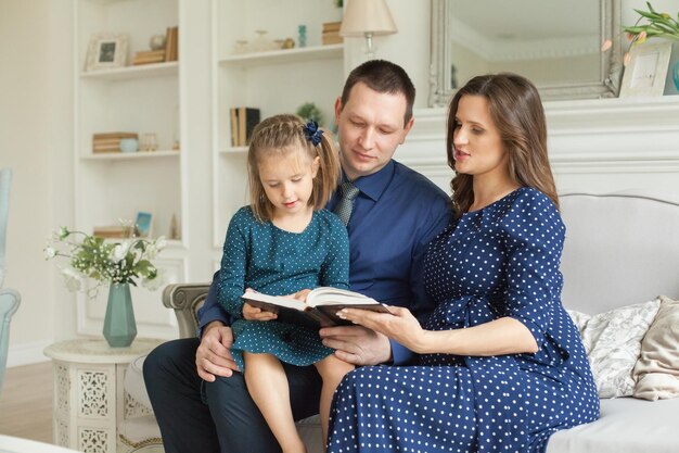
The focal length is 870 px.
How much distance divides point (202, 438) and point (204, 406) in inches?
3.2

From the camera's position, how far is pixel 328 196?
223cm

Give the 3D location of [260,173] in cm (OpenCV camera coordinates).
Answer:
(-19, -13, 212)

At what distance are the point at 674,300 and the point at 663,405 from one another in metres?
0.41

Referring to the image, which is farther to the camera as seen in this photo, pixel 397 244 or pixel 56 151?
pixel 56 151

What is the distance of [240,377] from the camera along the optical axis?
2.04 m

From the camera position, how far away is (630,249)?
2434mm

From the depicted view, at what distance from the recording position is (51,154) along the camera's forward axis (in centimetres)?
566

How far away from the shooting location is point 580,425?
1.86 metres

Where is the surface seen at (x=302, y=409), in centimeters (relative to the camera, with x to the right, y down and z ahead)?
(-9, 44, 213)

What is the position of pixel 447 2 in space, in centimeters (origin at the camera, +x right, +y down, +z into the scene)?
(49, -102, 400)

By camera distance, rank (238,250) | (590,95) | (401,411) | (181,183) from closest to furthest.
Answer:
(401,411), (238,250), (590,95), (181,183)

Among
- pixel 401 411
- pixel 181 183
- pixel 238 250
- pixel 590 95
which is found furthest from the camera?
pixel 181 183

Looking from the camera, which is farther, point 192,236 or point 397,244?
point 192,236

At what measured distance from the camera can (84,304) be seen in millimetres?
5586

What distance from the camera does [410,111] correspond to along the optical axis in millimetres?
2490

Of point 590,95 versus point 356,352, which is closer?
point 356,352

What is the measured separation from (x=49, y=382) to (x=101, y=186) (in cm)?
148

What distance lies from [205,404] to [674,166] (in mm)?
2066

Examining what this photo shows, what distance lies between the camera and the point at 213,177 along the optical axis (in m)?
5.08

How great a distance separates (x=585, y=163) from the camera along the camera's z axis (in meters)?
3.55

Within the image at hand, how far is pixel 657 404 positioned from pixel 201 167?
139 inches

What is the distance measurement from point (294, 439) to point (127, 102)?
4240 millimetres
